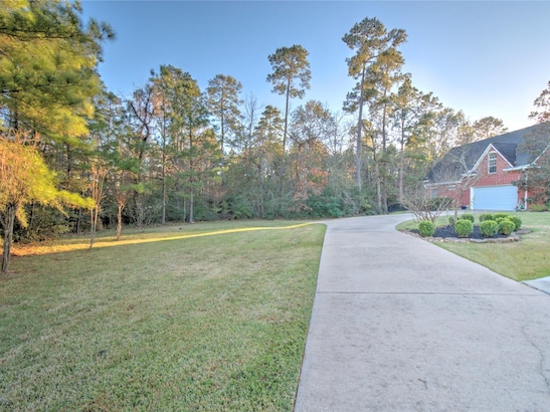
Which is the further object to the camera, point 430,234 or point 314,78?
point 314,78

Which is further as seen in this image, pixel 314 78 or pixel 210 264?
pixel 314 78

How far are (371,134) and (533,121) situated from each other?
11.4 meters

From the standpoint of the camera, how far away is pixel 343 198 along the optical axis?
62.4 ft

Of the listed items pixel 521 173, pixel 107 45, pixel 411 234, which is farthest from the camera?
pixel 521 173

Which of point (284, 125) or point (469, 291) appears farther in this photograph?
point (284, 125)

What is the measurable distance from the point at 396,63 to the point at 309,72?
21.7ft

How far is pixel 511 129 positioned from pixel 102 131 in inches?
1597

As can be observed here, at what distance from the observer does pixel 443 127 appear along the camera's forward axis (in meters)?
26.9

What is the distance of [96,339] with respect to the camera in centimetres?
245

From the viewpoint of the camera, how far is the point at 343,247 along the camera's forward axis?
6.30 metres

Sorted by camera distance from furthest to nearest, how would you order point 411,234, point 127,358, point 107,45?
1. point 411,234
2. point 107,45
3. point 127,358

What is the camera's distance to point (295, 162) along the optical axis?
18.7 metres

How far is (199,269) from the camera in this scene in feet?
16.0

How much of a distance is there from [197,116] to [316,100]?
29.6ft

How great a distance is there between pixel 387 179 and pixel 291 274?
19.7 meters

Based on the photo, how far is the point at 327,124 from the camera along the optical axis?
19.7 metres

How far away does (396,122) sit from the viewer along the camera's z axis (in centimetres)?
2028

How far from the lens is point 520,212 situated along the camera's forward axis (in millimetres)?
14376

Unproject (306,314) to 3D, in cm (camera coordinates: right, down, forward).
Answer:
(35, 117, 272)

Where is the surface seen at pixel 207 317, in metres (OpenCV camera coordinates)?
(-0.72, 1.20, 2.77)

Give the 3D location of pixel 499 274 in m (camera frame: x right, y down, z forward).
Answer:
(3.60, 1.10, 3.79)

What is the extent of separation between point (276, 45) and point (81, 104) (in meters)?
16.9
